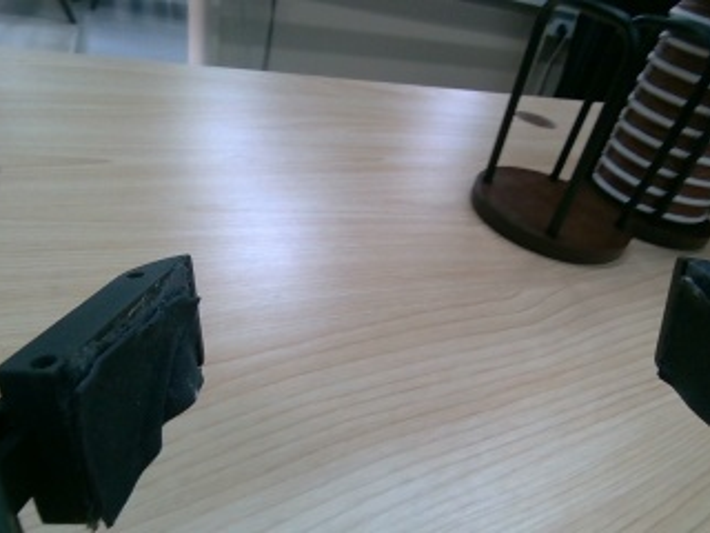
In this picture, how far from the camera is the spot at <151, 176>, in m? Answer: approximately 0.272 m
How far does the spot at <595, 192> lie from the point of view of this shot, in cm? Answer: approximately 34.7 cm
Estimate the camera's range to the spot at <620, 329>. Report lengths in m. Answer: approximately 0.237 m
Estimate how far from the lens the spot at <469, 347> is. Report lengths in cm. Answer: approximately 20.7 cm
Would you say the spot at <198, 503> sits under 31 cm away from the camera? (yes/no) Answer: yes
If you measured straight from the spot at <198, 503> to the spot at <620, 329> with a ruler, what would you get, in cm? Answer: approximately 20.8 cm
